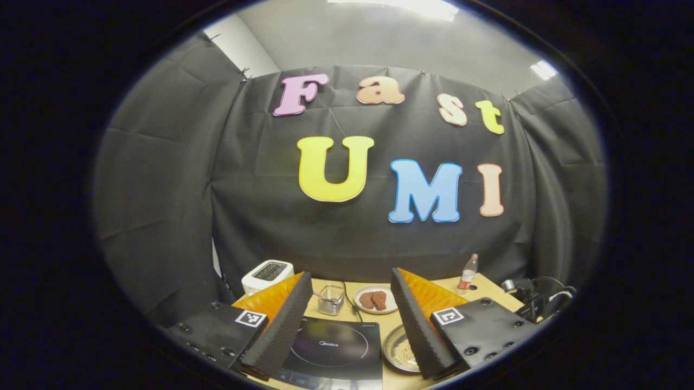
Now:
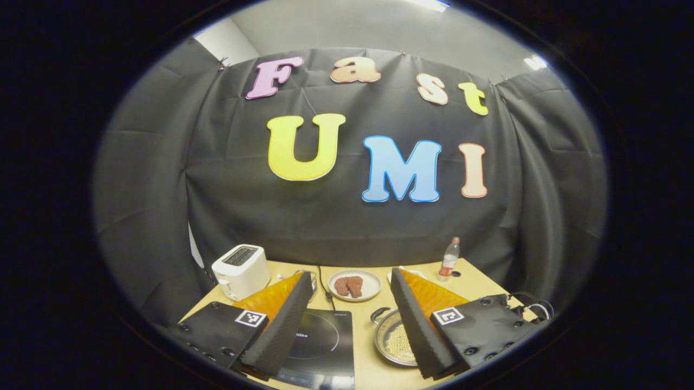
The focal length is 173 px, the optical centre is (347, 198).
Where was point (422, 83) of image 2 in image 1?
[443, 104]
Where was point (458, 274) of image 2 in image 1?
[475, 287]
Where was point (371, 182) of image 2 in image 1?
[397, 204]
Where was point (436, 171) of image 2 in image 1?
[457, 192]
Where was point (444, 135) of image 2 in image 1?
[464, 156]
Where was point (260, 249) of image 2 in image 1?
[289, 265]
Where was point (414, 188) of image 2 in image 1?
[437, 209]
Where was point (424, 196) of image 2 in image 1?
[446, 216]
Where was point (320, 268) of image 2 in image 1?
[345, 284]
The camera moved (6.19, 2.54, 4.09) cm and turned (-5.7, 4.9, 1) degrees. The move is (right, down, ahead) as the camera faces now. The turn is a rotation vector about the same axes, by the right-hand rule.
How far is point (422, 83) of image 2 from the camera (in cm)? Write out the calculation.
Same point in image 1: (443, 104)
Lens distortion: too large to triangulate
Depth by eye ≈ 69.9 cm
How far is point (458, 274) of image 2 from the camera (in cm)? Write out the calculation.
Same point in image 1: (475, 287)
Lens distortion: too large to triangulate
Depth by eye ≈ 64.5 cm
